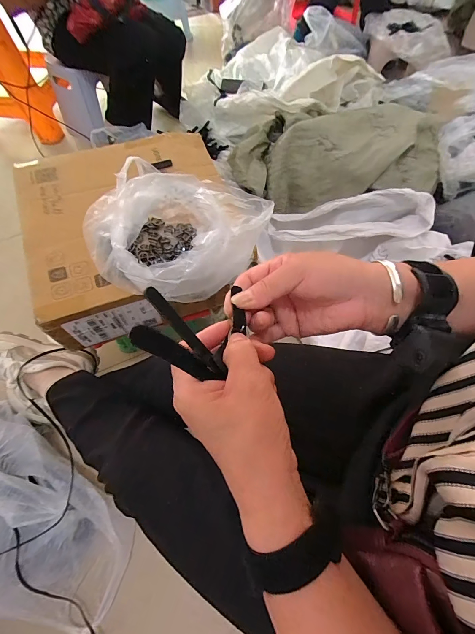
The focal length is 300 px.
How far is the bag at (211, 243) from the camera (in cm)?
48.9
